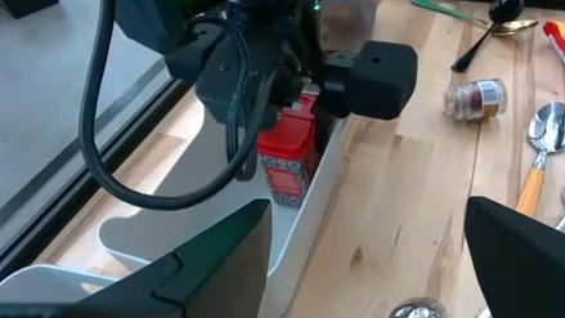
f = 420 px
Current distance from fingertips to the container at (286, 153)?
0.227 m from the fingertips.
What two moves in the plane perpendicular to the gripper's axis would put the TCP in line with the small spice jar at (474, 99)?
Shift 0.139 m right and 0.054 m down.
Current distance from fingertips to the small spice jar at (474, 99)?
0.370 m from the fingertips.
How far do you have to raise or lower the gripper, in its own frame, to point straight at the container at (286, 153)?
Move 0.067 m down.
